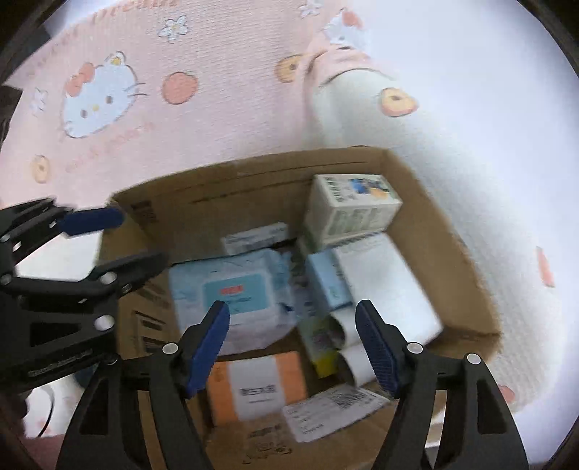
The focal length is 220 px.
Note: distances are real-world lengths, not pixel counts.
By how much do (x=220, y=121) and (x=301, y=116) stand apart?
18.9 cm

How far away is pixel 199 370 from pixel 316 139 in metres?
0.530

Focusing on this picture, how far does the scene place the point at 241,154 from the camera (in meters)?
0.447

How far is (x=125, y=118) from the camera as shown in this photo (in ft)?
0.892

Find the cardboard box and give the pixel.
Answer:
(253,181)

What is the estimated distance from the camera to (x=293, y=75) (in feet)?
1.242

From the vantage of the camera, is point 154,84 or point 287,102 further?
point 287,102

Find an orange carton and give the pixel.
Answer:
(253,383)

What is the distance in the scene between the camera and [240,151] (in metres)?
0.442

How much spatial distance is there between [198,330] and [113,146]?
0.421 m

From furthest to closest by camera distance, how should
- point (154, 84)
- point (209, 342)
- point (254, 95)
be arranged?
1. point (254, 95)
2. point (154, 84)
3. point (209, 342)

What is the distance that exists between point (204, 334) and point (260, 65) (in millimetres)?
469

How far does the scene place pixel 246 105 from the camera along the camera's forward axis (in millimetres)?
385

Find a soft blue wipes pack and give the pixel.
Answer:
(232, 289)

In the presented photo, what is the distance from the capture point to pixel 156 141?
0.336m

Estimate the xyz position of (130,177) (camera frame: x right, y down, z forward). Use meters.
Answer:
(-0.313, -0.130, 0.343)

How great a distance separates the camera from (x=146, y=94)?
0.268m

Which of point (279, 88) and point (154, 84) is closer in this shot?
point (154, 84)

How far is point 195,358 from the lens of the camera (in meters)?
0.067

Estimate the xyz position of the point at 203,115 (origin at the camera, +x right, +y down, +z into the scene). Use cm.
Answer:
(-16.7, -24.8, 35.7)
